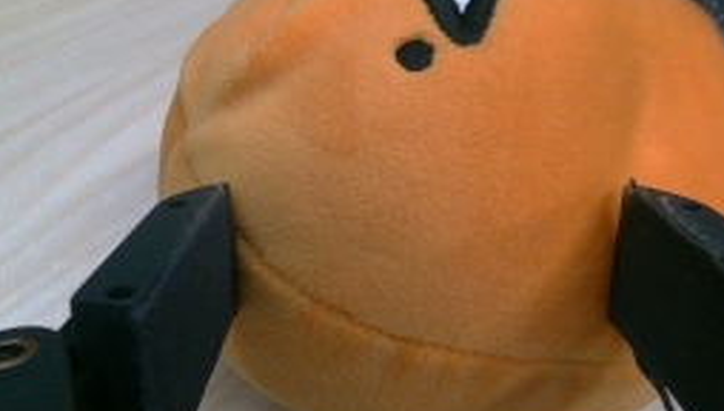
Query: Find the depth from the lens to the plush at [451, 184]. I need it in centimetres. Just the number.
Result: 9.3
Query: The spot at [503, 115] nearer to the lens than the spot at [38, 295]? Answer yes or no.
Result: Yes
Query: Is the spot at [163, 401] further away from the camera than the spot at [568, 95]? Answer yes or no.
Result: No
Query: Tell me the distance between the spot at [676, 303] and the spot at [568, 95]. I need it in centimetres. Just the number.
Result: 4.2
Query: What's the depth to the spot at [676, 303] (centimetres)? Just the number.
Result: 8.2
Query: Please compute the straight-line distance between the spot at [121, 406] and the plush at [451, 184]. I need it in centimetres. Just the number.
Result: 5.3
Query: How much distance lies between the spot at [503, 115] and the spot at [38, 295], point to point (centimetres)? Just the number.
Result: 13.1
